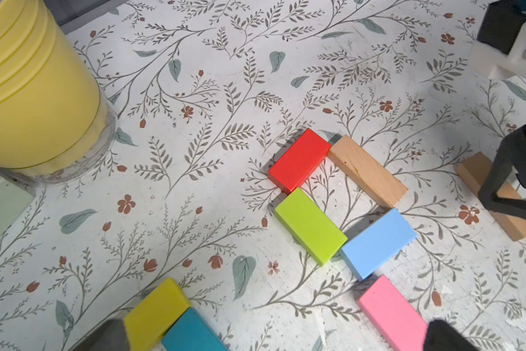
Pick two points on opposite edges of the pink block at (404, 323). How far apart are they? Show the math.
Real span: about 3.2 cm
Opposite edges: (384, 339), (418, 312)
Span in pixels = sqrt((418 - 384)^2 + (339 - 312)^2) = 43 px
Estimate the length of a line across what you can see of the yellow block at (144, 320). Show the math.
Real span: about 3.0 cm
Opposite edges: (133, 309), (162, 337)
Span in pixels = sqrt((162 - 133)^2 + (337 - 309)^2) = 40 px
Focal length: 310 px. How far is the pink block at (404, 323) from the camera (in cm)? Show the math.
Distance from the camera = focal length * real span / span in pixels = 310 * 3.2 / 43 = 23.1 cm
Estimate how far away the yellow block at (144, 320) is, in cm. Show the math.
Distance from the camera = focal length * real span / span in pixels = 310 * 3.0 / 40 = 23.2 cm
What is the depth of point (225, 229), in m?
0.282
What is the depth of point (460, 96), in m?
0.344
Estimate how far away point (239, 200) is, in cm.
29.4
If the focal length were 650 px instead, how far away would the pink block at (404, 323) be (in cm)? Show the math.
Distance from the camera = focal length * real span / span in pixels = 650 * 3.2 / 43 = 48.4 cm
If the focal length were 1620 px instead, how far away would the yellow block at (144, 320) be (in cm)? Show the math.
Distance from the camera = focal length * real span / span in pixels = 1620 * 3.0 / 40 = 121.5 cm
